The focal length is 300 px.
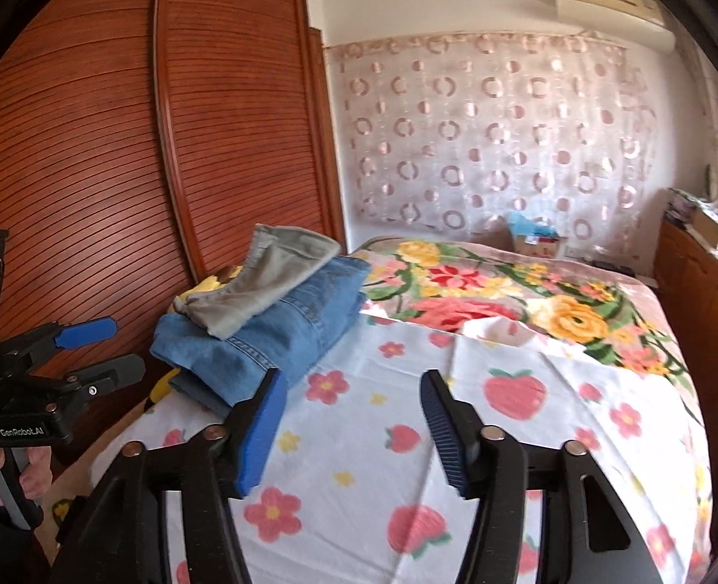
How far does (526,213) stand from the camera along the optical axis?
162.1 cm

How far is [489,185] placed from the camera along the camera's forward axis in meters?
1.673

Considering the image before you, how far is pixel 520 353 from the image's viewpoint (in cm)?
33.2

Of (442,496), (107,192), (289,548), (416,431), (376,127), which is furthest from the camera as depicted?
(376,127)

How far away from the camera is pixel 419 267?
3.803 feet

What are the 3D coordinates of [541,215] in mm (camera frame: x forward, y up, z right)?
(1573, 476, 1121)

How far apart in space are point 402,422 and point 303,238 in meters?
0.294

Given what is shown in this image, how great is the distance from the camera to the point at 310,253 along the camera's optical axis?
428 millimetres

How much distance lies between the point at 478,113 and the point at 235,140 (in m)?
1.419

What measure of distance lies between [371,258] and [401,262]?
0.126 m

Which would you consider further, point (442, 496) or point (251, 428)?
point (442, 496)

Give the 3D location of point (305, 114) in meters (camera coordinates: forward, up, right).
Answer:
(1.085, 0.734, -0.216)

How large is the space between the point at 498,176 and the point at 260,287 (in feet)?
5.700

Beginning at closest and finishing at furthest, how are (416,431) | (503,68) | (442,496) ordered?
1. (442,496)
2. (416,431)
3. (503,68)

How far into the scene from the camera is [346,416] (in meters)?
0.284

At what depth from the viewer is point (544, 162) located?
1.422m

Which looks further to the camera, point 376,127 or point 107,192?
point 376,127

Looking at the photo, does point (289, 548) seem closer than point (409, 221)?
Yes

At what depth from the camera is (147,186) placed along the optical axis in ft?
2.160

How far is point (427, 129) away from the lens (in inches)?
67.24

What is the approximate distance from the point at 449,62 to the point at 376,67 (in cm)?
50.4

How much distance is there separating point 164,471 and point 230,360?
25.9cm

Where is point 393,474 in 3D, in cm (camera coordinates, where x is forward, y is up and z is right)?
(22.1, -15.3, 3.0)
